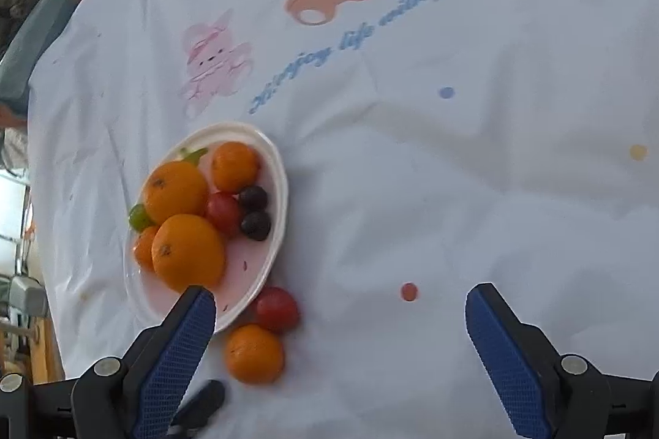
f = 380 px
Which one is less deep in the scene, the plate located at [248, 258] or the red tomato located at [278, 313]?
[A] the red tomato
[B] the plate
A
